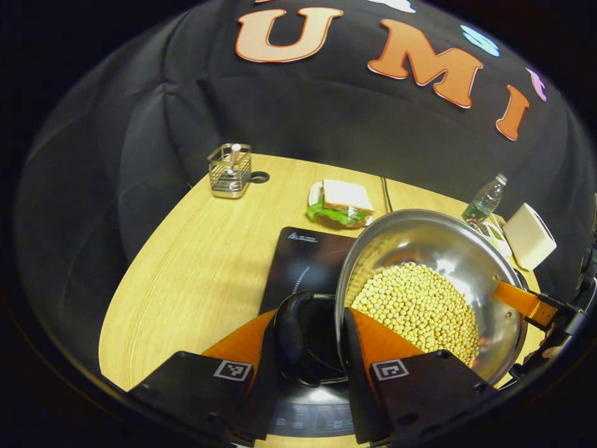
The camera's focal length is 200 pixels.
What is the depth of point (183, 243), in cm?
30.3
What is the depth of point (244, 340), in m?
0.09
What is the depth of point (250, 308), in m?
0.25
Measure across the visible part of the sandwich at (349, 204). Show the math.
True size ~ 15.5 cm
Edge pixels: (308, 196), (374, 209)
Apparent size = sqrt((374 - 308)**2 + (209 - 196)**2) = 67 px
